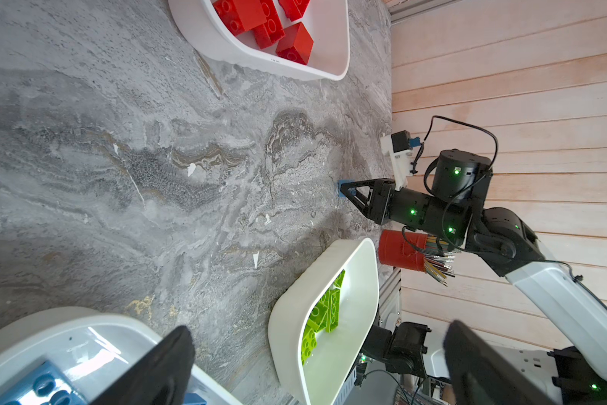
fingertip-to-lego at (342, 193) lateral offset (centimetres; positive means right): +5.4
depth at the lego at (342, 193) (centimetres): 50.4
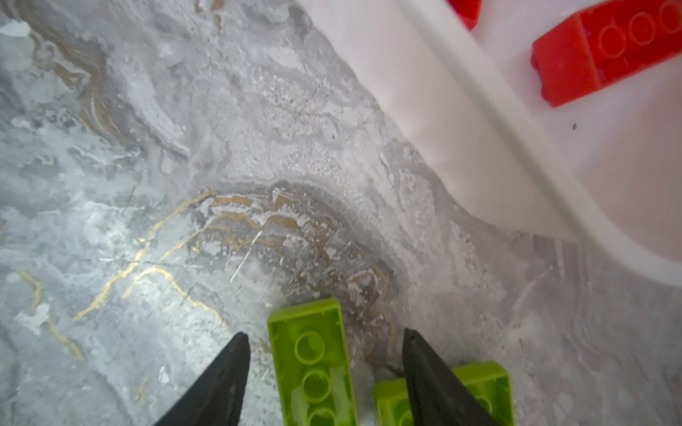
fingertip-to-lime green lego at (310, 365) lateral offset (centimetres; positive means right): -0.5
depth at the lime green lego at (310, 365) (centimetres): 10.5
